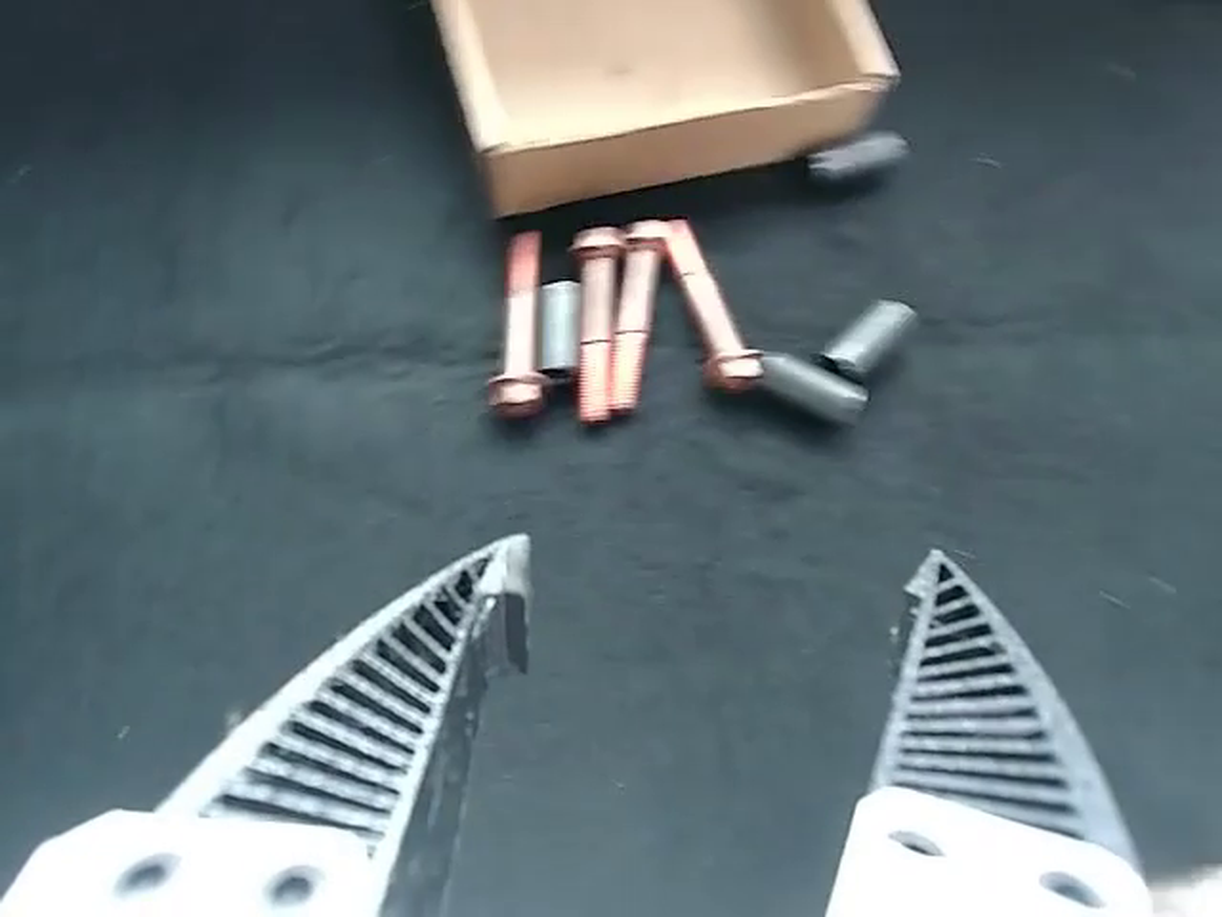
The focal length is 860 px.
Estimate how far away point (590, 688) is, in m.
0.291
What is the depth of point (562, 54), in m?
0.426
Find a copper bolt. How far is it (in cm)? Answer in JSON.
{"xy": [732, 367], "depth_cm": 33.7}
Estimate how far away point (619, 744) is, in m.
0.282
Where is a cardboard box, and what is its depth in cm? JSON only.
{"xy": [592, 96], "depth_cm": 41.9}
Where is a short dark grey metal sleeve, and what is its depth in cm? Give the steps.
Pixel: (799, 383)
Opposite edges: (763, 366), (860, 411)
Size in pixels = √((860 − 763)² + (411 − 366)²) = 107 px
Actual size ≈ 4.2 cm
Distance = focal length × actual size / size in pixels = 860 × 4.2 / 107 = 33.8 cm
